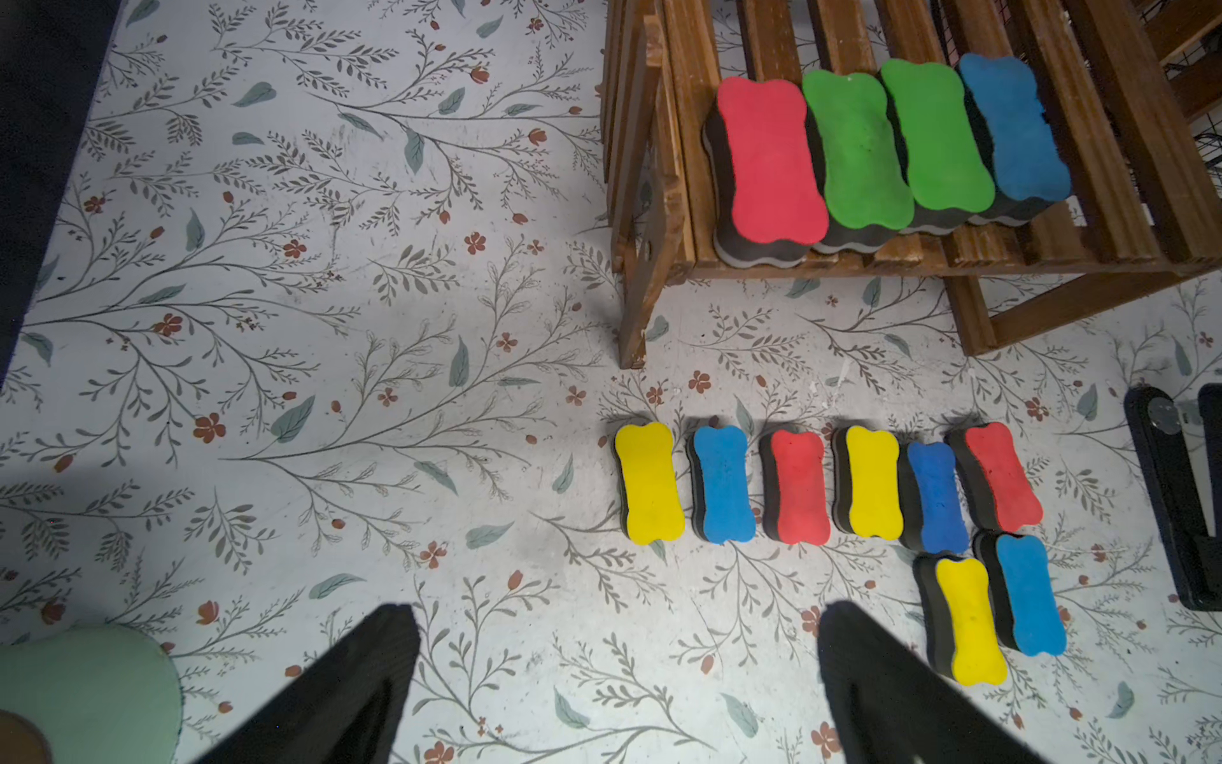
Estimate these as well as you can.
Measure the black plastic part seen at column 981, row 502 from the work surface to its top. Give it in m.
Its top is 0.019 m up.
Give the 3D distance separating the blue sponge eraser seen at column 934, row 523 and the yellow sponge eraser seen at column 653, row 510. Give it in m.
approx 0.193 m
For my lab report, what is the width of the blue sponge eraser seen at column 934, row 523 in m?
Looks like 0.038 m.
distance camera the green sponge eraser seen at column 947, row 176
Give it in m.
It's 0.169 m away.
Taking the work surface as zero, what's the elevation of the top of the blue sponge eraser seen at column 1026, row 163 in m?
Its top is 0.173 m up.
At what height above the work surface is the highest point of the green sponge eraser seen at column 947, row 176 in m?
Its top is 0.173 m up.
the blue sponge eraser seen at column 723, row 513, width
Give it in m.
Around 0.036 m across.
